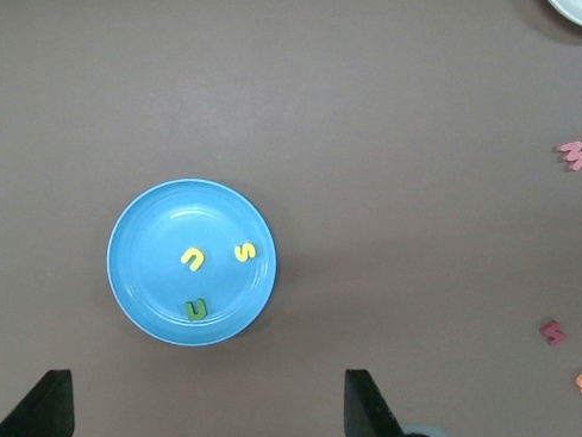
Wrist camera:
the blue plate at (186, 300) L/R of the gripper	left
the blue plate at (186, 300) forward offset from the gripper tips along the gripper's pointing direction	15 inches
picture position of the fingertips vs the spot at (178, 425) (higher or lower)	higher
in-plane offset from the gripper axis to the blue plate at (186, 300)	2 inches left; 3 inches down
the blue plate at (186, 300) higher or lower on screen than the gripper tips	higher
